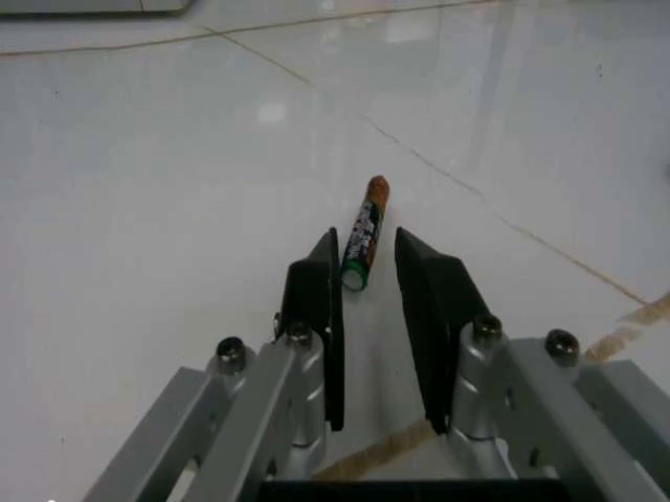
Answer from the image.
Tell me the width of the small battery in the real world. The span of the small battery from edge to edge is 1.0 centimeters.
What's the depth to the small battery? The small battery lies at roughly 12.9 centimeters from the camera.
